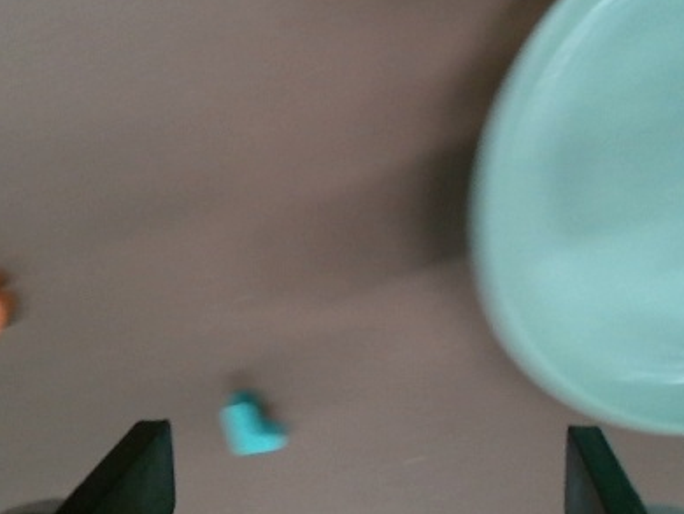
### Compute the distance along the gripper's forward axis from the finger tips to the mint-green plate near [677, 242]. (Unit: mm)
81

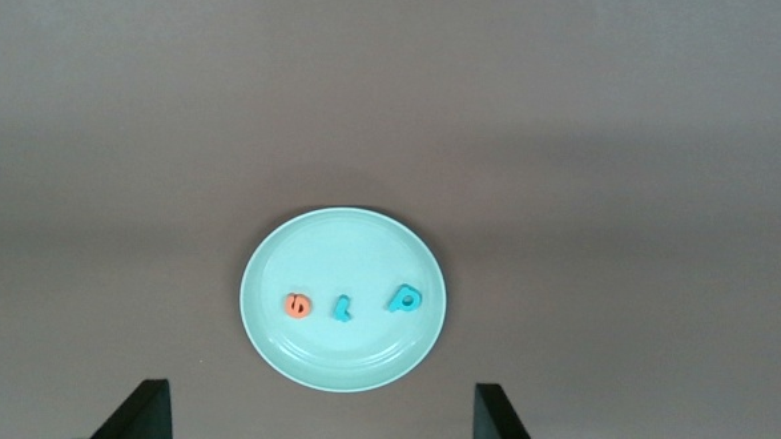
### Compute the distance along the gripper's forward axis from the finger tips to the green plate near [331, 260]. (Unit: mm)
337

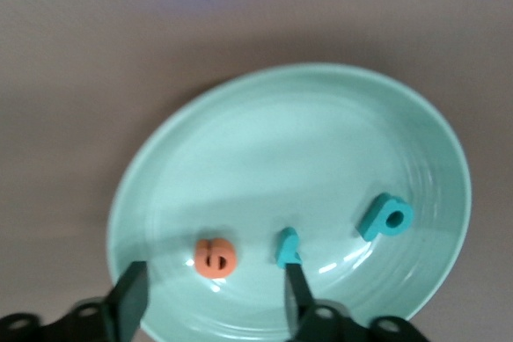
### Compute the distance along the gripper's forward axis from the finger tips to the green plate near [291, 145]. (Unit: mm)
28

